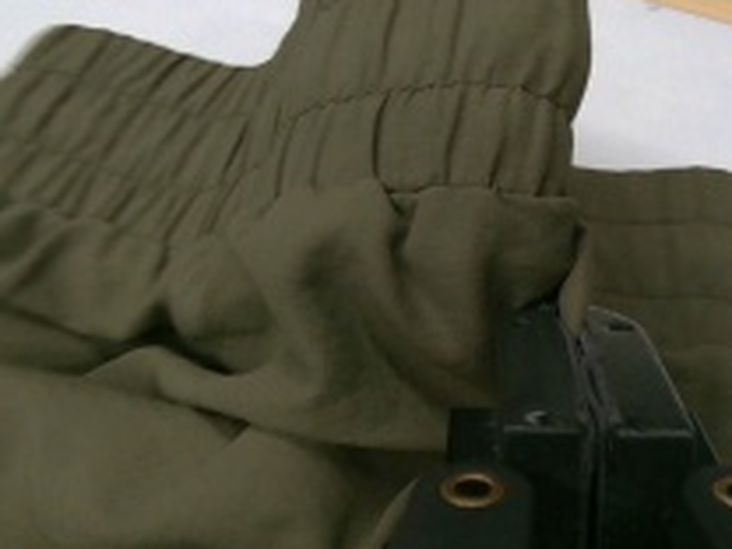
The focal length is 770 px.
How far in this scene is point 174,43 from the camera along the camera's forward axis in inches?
10.37

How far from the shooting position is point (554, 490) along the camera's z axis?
0.246 feet

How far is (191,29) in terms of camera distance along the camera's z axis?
266mm

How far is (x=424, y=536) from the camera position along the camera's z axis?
0.064m

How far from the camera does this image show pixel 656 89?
0.215 meters

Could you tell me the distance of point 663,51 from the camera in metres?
0.224
